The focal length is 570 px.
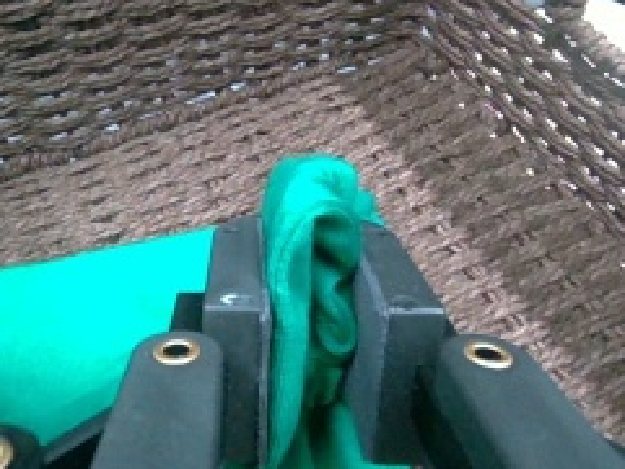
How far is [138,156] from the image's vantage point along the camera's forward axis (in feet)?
0.845

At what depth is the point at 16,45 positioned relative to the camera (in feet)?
0.672

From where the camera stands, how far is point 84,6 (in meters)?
0.207

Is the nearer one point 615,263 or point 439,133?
point 615,263

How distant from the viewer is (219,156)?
26.1cm

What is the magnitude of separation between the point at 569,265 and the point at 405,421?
0.611ft

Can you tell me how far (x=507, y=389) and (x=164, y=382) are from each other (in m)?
0.038

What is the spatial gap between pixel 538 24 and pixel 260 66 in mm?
123

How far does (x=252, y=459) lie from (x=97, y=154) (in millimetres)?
213

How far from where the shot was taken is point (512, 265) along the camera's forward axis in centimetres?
24.0

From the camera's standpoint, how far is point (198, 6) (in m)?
0.234

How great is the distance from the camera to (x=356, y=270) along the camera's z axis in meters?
0.090

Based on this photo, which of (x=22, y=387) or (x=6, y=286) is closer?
(x=22, y=387)

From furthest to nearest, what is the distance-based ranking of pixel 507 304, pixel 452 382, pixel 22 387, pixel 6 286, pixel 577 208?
pixel 577 208
pixel 507 304
pixel 6 286
pixel 22 387
pixel 452 382

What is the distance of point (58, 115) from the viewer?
239mm

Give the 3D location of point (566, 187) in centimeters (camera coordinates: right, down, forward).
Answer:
(11.1, -2.1, 26.3)

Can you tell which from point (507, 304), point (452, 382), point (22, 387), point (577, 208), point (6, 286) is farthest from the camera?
point (577, 208)

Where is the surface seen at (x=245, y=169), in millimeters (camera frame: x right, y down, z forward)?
(-32, -30, 258)

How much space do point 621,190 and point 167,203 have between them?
0.610 ft

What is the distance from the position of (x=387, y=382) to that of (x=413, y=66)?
0.846 ft

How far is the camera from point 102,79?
0.236 meters

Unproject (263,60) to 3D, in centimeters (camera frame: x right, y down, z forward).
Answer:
(-2.5, -8.6, 27.6)

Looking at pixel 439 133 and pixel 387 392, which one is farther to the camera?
pixel 439 133
